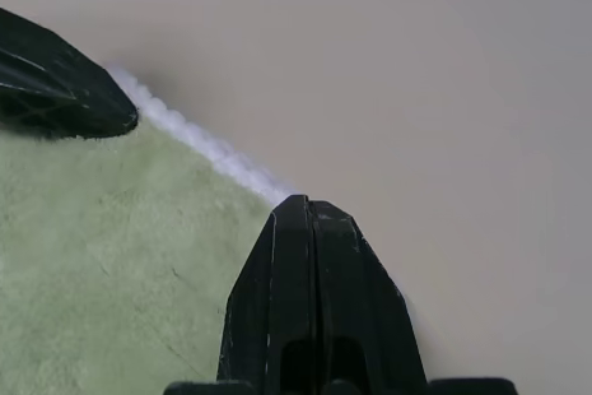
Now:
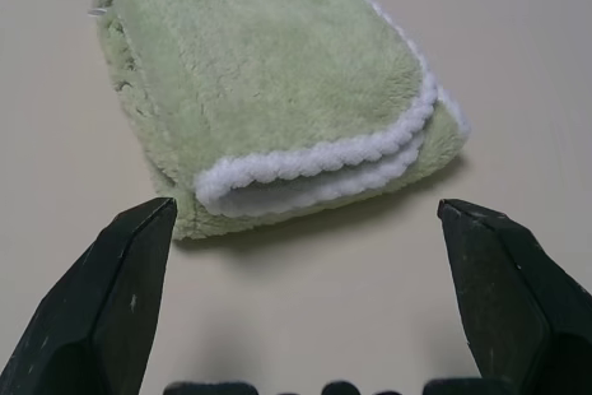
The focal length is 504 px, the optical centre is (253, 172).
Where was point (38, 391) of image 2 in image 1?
on the gripper
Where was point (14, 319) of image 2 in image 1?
out of view
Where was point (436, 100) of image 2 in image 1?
moved
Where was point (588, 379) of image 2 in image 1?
on the gripper
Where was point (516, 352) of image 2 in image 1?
on the gripper
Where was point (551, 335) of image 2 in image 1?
on the gripper
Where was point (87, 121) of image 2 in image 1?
out of view
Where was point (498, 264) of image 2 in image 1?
on the gripper
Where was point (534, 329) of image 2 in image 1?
on the gripper
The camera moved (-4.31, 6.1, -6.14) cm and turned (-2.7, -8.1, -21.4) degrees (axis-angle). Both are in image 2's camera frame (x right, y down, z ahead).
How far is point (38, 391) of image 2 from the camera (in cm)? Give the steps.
Same point in image 1: it moves with the camera, so can't triangulate
Depth ≈ 6.8 cm
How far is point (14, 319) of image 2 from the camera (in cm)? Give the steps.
Same point in image 1: out of view, so can't triangulate
Depth ≈ 15.8 cm
